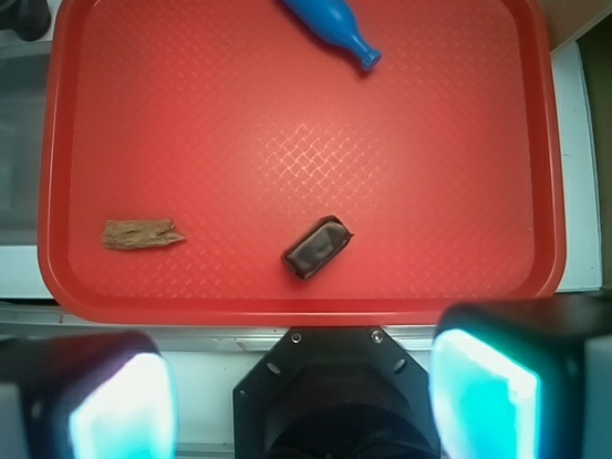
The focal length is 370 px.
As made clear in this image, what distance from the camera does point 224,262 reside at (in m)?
0.28

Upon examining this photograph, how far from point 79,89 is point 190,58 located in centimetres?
9.5

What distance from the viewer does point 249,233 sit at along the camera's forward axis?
27.6 centimetres

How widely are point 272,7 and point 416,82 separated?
0.13 meters

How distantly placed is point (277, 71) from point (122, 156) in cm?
13.8

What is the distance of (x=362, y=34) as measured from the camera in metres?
0.28

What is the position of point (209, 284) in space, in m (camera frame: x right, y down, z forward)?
(-0.073, 0.042, 0.274)

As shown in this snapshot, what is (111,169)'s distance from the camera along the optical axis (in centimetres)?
27.9

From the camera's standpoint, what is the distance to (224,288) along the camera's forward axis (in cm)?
27.4

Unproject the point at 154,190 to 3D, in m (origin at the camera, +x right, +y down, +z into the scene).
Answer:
(-0.116, -0.030, 0.278)

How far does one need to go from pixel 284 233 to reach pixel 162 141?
12.0cm

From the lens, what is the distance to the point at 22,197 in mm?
287

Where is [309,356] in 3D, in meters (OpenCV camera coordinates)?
(0.002, 0.090, 0.256)

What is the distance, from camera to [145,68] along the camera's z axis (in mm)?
283

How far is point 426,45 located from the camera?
0.29 m

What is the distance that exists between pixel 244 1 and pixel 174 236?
0.642ft

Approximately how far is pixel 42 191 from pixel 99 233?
0.05 meters

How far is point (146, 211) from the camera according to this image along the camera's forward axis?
0.28 meters
